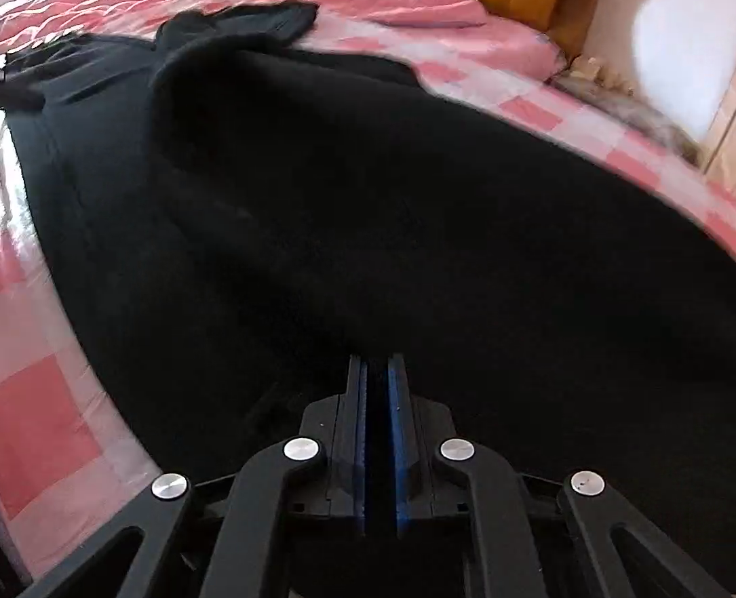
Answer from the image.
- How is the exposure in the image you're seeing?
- It's uneven, with the black fabric so dark that little detail shows and some bright, washed-out patches near the edges.
- Of the point at column 496, row 283 and the point at column 514, row 57, which is a longer way from the camera? Tell me briefly.
- the point at column 514, row 57
- How far is the black pants located at column 368, row 196 from where the picture was taken? [inches] Answer in a sentence.
- It's 8.3 inches away.
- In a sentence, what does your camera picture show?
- It shows my black gripper above a dark garment-like piece of fabric lying on a pink and white checked cloth.
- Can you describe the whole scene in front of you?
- A large piece of black fabric, which looks like a garment, is spread over a pink and white checked cloth, with part of it folded over near the far end. My two black gripper fingers, with blue inner edges, point towards it from the bottom of the view. Behind it are some pink fabric, a bit of brown wood and a pale wall.
